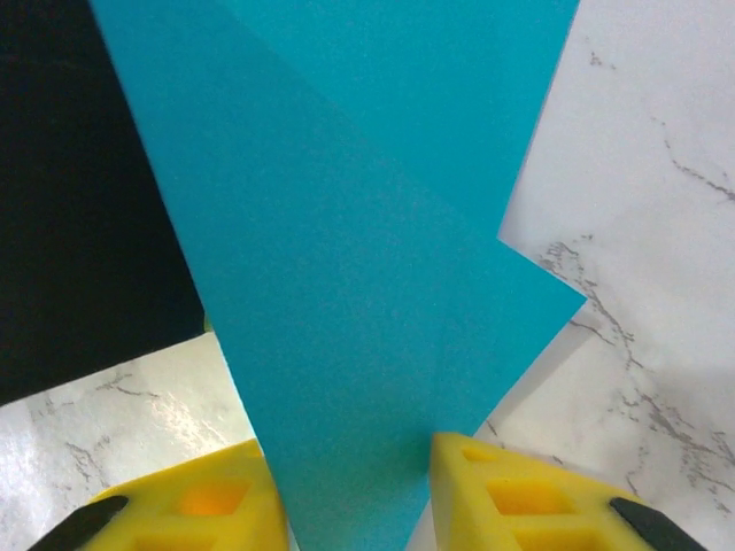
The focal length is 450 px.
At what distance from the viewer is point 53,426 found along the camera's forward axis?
0.12 meters

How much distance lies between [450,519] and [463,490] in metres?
0.01

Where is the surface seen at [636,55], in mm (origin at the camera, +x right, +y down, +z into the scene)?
(62, -52, 104)

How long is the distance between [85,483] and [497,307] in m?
0.12

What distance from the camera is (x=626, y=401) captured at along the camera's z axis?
0.10 m

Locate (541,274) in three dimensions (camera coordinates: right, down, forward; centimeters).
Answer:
(3.7, -0.1, 9.6)

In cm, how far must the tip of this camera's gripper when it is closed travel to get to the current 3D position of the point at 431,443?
1.3

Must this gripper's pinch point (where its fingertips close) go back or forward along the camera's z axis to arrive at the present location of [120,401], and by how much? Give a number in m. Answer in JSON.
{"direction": "forward", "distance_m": 0.026}

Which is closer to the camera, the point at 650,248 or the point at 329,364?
the point at 329,364

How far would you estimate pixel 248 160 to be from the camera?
0.06 m

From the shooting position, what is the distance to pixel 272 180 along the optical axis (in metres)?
0.07

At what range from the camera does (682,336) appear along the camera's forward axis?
0.10 metres

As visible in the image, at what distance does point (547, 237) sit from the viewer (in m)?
0.10

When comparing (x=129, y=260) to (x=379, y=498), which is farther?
(x=379, y=498)

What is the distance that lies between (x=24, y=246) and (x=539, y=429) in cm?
10.0

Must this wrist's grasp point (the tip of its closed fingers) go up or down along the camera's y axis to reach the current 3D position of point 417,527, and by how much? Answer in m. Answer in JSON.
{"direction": "down", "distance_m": 0.022}

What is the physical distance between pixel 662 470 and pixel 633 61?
9.2 cm

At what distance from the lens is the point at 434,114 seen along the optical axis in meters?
0.10

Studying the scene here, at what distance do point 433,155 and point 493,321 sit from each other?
39 millimetres

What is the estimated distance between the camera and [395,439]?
0.09 m

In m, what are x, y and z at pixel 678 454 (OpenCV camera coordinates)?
(0.067, 0.038, 0.096)

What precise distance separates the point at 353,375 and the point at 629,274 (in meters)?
0.07

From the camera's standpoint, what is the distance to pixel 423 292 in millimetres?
83

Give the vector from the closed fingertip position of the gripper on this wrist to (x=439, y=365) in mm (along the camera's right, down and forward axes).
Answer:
(14, -19, -4)

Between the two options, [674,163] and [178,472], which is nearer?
[178,472]
